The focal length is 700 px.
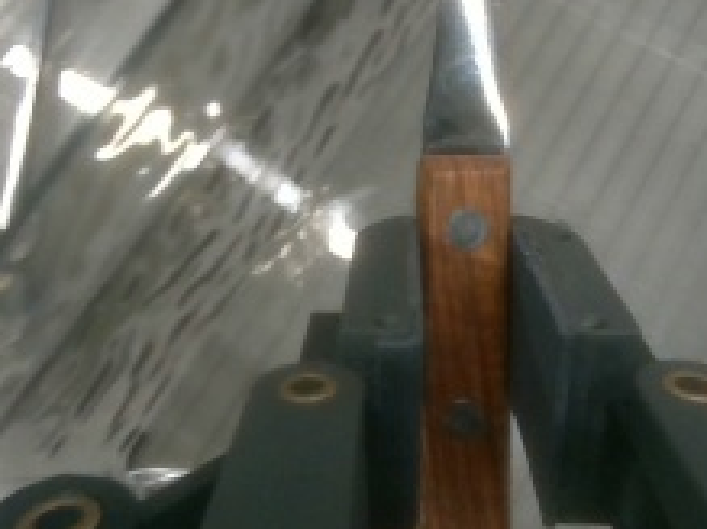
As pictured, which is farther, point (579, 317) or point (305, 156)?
point (305, 156)

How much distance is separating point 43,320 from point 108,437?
3.6 cm

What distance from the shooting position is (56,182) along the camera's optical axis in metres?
0.15

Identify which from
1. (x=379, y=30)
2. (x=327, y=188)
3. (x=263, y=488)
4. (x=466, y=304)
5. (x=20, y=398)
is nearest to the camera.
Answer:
(x=263, y=488)

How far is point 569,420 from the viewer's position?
0.07 m

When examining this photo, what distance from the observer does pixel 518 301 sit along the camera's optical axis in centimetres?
8.2

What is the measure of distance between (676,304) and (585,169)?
1.99 inches

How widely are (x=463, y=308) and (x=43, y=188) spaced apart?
0.10m

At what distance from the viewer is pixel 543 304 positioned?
7.4cm

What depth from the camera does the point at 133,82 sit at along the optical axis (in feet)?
0.50

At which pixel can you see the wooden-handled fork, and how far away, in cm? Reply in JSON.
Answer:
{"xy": [466, 130], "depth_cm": 8.2}

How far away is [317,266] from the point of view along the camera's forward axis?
0.22 metres

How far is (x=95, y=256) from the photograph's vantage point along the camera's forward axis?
0.592 ft

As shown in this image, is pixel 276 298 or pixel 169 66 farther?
pixel 276 298

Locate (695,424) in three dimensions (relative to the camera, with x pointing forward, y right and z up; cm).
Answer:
(6.1, 3.0, -1.4)

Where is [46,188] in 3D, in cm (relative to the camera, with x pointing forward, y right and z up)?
(14.7, -6.2, 1.6)

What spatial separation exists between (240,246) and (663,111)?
144 millimetres

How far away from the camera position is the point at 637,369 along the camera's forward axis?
0.07 m
